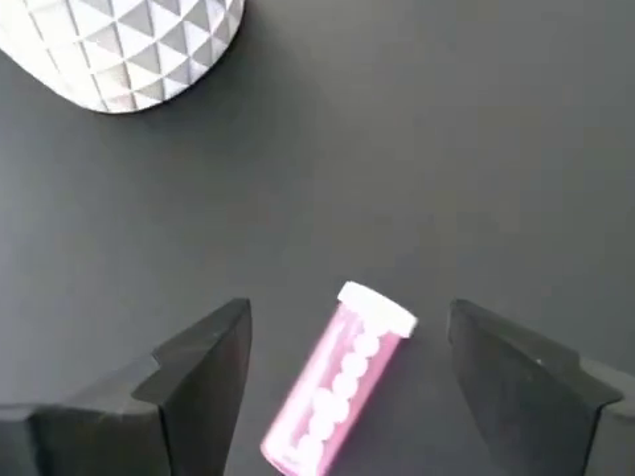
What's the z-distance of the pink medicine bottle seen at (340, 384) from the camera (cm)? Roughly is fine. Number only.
14
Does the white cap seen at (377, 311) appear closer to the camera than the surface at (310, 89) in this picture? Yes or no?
yes
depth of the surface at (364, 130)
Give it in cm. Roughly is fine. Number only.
19
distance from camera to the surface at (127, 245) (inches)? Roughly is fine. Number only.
8
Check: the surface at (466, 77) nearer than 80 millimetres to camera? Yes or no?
no
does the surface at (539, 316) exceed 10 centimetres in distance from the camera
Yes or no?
yes
